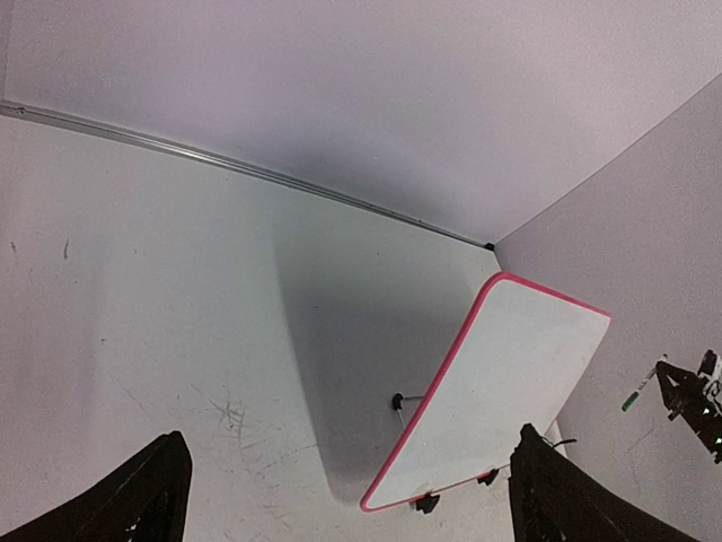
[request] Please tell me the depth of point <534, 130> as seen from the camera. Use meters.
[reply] Its depth is about 0.668 meters.
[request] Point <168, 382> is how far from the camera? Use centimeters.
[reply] Roughly 34.9 centimeters from the viewpoint.
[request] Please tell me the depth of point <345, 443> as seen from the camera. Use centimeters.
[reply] Its depth is about 43.6 centimeters.
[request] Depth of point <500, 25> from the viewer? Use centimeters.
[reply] Somewhere near 46.2 centimeters.
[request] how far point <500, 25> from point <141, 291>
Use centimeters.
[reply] Looks like 59.5 centimeters.
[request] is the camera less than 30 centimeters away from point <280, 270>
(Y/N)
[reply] N
